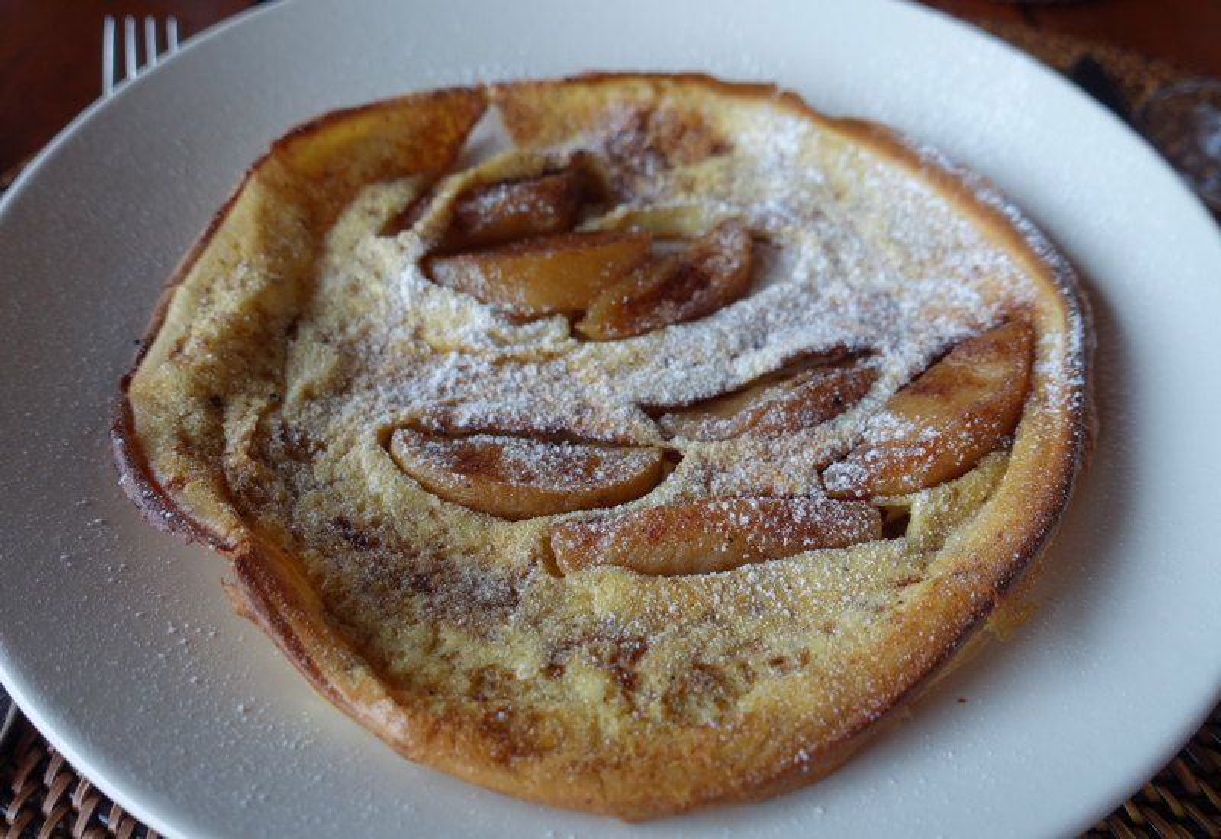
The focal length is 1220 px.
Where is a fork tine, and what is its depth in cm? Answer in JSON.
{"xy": [107, 55], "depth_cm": 33.7}
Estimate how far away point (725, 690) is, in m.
0.215
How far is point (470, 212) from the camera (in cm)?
29.2
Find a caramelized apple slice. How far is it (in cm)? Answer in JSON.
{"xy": [713, 536], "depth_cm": 23.3}
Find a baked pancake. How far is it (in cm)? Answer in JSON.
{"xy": [617, 426], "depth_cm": 25.3}
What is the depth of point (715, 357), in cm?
26.8
